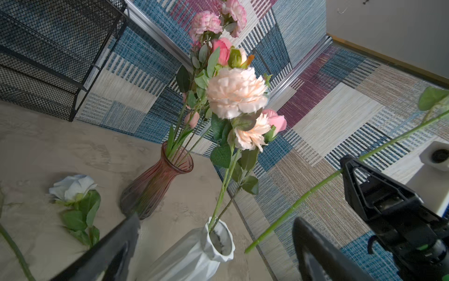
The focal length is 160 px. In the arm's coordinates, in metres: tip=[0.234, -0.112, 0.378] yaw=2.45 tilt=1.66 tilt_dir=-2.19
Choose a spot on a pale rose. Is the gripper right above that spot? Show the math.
Pale rose: pixel (236, 90)
Spot straight below the gripper: below the picture
Error right in the picture ≈ -0.025 m
Error up in the picture ≈ 0.098 m
Picture right, in the arm's axes = (cos(yaw), sin(yaw)) = (cos(2.45), sin(2.45)) = (-0.770, 0.638)
Picture up, in the arm's axes = (-sin(yaw), cos(yaw)) = (-0.638, -0.770)
Move = error right * picture right + error up * picture up = -0.025 * (-0.770, 0.638) + 0.098 * (-0.638, -0.770) = (-0.043, -0.091) m
New position = tip + move = (0.234, -0.112) + (-0.043, -0.091) = (0.191, -0.203) m
Length of the move = sqrt((-0.043)^2 + (-0.091)^2) = 0.101 m
Lined up (within 0.02 m)? 0.101 >= 0.02, so no
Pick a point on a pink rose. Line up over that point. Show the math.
Pink rose: pixel (206, 21)
Spot straight below the gripper: below the picture
Error right in the picture ≈ -0.127 m
Error up in the picture ≈ 0.331 m
Picture right, in the arm's axes = (cos(yaw), sin(yaw)) = (cos(2.45), sin(2.45)) = (-0.770, 0.638)
Picture up, in the arm's axes = (-sin(yaw), cos(yaw)) = (-0.638, -0.770)
Move = error right * picture right + error up * picture up = -0.127 * (-0.770, 0.638) + 0.331 * (-0.638, -0.770) = (-0.113, -0.336) m
New position = tip + move = (0.234, -0.112) + (-0.113, -0.336) = (0.121, -0.448) m
Length of the move = sqrt((-0.113)^2 + (-0.336)^2) = 0.354 m
Already lined up (within 0.02 m)? 0.354 >= 0.02, so no
